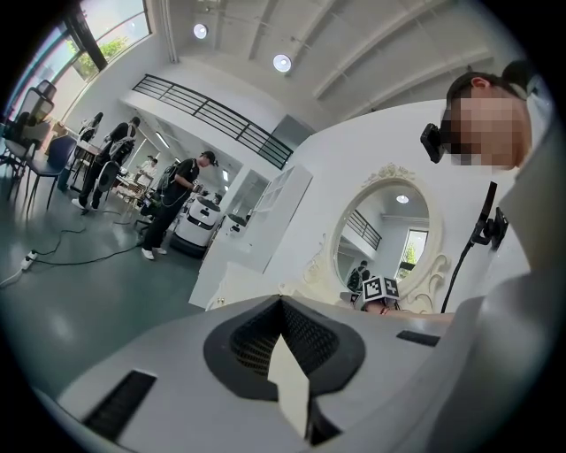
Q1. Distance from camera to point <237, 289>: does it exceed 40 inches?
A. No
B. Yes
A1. A.

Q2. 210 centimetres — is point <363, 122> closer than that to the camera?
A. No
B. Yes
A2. B.

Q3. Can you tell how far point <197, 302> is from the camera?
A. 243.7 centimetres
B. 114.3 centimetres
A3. B.

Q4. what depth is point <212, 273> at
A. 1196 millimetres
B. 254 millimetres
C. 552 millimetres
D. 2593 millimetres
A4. A.

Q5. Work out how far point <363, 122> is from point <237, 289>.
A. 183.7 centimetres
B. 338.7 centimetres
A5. A.

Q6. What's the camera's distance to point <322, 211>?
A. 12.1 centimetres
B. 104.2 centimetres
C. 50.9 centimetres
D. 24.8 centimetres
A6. B.

